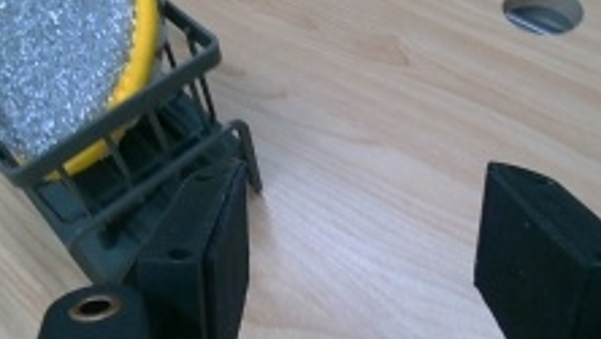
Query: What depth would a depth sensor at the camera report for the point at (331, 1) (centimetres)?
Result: 39.8 cm
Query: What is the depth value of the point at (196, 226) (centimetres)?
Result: 8.1 cm
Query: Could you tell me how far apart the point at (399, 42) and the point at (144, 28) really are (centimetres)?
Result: 19.4 cm
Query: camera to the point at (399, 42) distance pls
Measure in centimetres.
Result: 36.9 cm
